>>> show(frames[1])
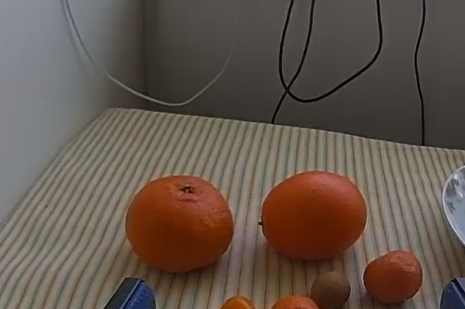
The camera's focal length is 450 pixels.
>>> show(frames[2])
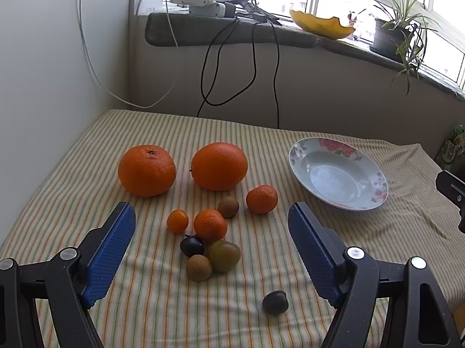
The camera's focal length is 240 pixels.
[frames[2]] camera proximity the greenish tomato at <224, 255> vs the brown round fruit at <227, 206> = greenish tomato
